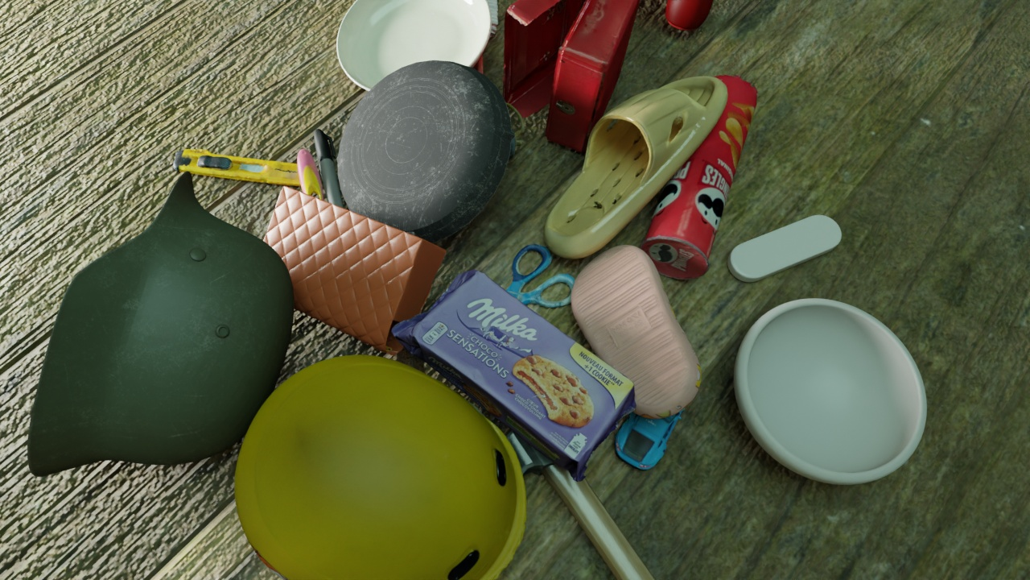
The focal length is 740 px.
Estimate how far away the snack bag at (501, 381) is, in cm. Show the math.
Edge pixels: (433, 304), (609, 435)
Real size across the view: about 19.2 cm
Apparent size = sqrt((609 - 433)^2 + (435 - 304)^2) = 219 px
Depth = focal length * real size / apparent size = 740 * 19.2 / 219 = 64.9 cm
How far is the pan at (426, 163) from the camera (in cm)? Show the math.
Edge pixels: (428, 61), (430, 242)
Real size across the view: about 18.1 cm
Apparent size = sqrt((430 - 428)^2 + (242 - 61)^2) = 181 px
Depth = focal length * real size / apparent size = 740 * 18.1 / 181 = 74.0 cm
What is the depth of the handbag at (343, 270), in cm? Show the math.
Edge pixels: (264, 236), (424, 303)
Real size across the view: about 16.6 cm
Apparent size = sqrt((424 - 264)^2 + (303 - 236)^2) = 173 px
Depth = focal length * real size / apparent size = 740 * 16.6 / 173 = 71.0 cm
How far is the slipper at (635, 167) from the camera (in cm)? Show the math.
Edge pixels: (716, 76), (553, 252)
Real size across the view: about 25.1 cm
Apparent size = sqrt((716 - 553)^2 + (252 - 76)^2) = 240 px
Depth = focal length * real size / apparent size = 740 * 25.1 / 240 = 77.4 cm
